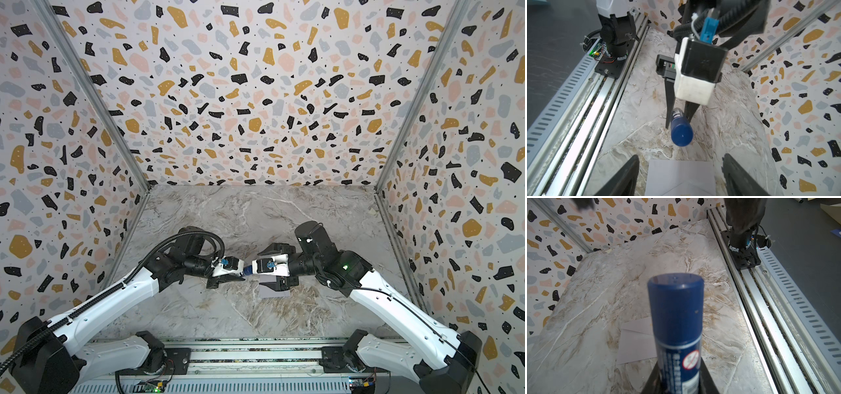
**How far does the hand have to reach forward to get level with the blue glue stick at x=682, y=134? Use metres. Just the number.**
0.027

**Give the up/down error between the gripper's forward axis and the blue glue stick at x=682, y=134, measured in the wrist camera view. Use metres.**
up: 0.001

